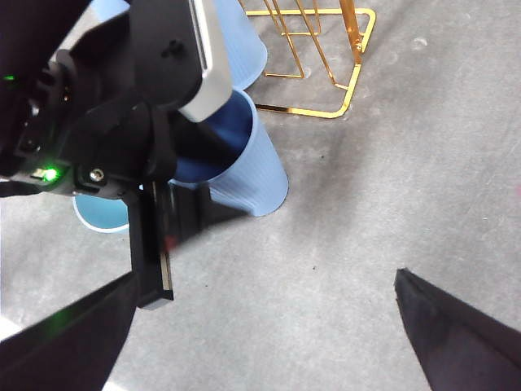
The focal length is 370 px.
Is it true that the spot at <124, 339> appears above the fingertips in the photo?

no

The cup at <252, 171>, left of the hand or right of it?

left

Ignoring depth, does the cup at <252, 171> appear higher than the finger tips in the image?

yes

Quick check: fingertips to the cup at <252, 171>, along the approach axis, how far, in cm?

14.8

